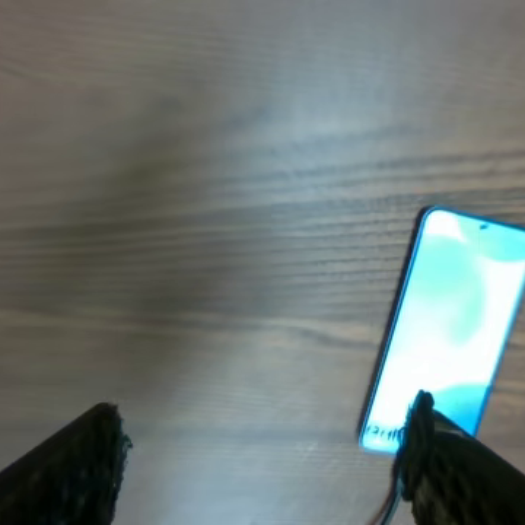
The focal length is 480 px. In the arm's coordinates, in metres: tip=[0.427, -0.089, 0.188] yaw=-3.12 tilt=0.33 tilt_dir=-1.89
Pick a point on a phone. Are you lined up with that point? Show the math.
Phone: pixel (473, 253)
Where the gripper would land: (234, 274)
Error right in the picture ≈ 0.141 m
Error up in the picture ≈ 0.014 m
Picture right, in the arm's axes = (cos(yaw), sin(yaw)) = (cos(-3.12), sin(-3.12)) = (-1.000, -0.022)
Picture up, in the arm's axes = (-sin(yaw), cos(yaw)) = (0.022, -1.000)
Move = error right · picture right + error up · picture up = 0.141 · (-1.000, -0.022) + 0.014 · (0.022, -1.000) = (-0.141, -0.017) m
Goal = tip + move = (0.427, -0.089) + (-0.141, -0.017) = (0.286, -0.106) m
Distance to move = √((-0.141)² + (-0.017)²) = 0.142 m
Lined up (within 0.02 m)? 0.142 ≥ 0.02, so no
